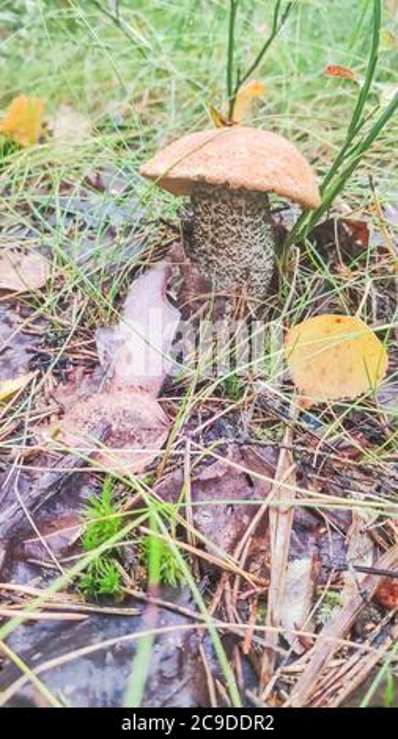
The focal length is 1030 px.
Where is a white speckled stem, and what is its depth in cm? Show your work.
Pixel: (233, 239)
Edges: (211, 186), (255, 297)
Size in the image = sqrt((255 - 211)^2 + (297 - 186)^2) = 119 px
Physical size ≈ 5.9 cm
Distance from the camera = focal length * physical size / size in the image = 1030 * 5.9 / 119 = 51.1 cm
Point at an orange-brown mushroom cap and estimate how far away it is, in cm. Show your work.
Pixel: (235, 164)
Edges: (143, 164), (313, 173)
Size in the image = sqrt((313 - 143)^2 + (173 - 164)^2) = 170 px
Physical size ≈ 7.7 cm
Distance from the camera = focal length * physical size / size in the image = 1030 * 7.7 / 170 = 46.7 cm
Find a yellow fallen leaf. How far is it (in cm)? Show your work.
Pixel: (334, 357)
Edges: (287, 357), (387, 359)
Size in the image = sqrt((387 - 287)^2 + (359 - 357)^2) = 100 px
Physical size ≈ 4.5 cm
Distance from the camera = focal length * physical size / size in the image = 1030 * 4.5 / 100 = 46.4 cm
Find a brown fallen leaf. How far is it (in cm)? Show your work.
Pixel: (125, 384)
Edges: (99, 463), (165, 263)
Size in the image = sqrt((165 - 99)^2 + (463 - 263)^2) = 211 px
Physical size ≈ 9.5 cm
Distance from the camera = focal length * physical size / size in the image = 1030 * 9.5 / 211 = 46.4 cm
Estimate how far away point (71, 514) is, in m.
0.42
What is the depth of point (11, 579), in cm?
40.4
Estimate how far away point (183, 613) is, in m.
0.39
